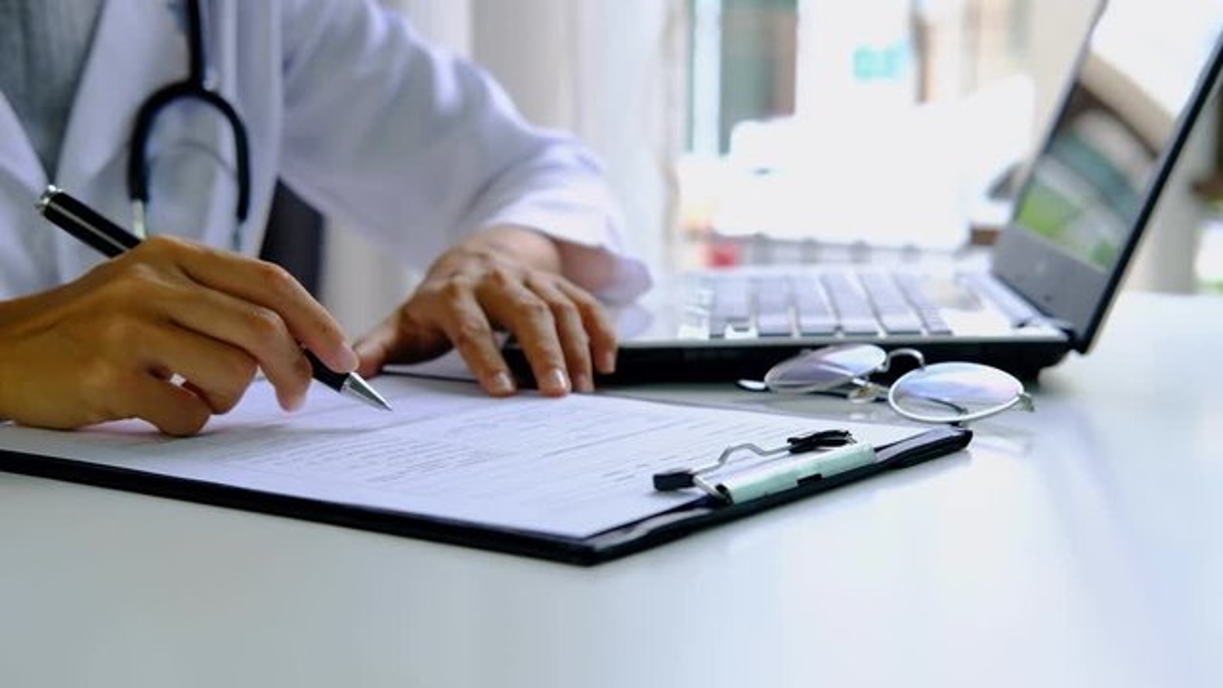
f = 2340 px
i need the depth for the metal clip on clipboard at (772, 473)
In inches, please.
The depth is 28.4 inches.
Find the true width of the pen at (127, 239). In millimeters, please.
10 millimeters, roughly.
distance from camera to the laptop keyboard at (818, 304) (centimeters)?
Somewhere near 104.5 centimeters.
